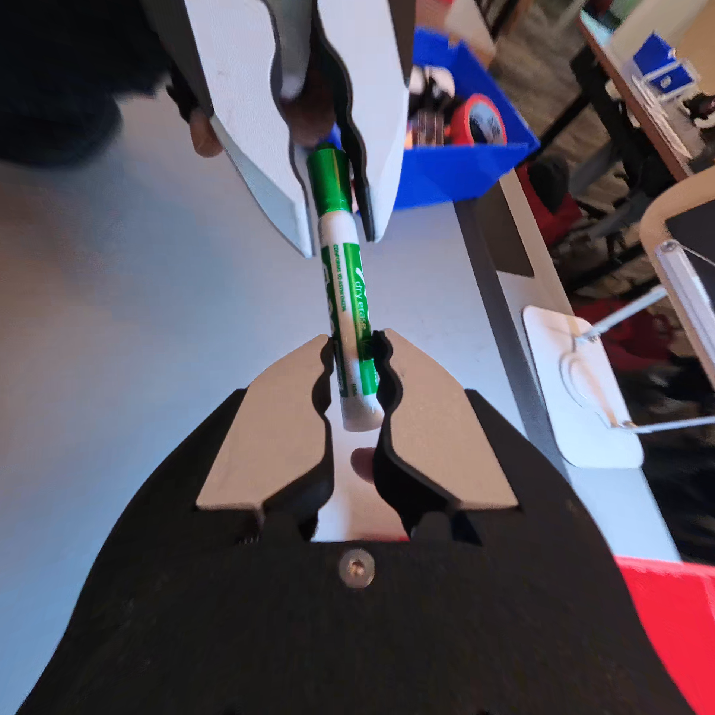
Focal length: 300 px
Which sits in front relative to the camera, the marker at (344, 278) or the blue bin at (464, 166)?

The marker

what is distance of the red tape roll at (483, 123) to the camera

452 mm

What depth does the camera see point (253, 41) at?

103 mm

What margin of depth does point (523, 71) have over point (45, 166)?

2880 mm

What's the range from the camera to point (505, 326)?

419 mm

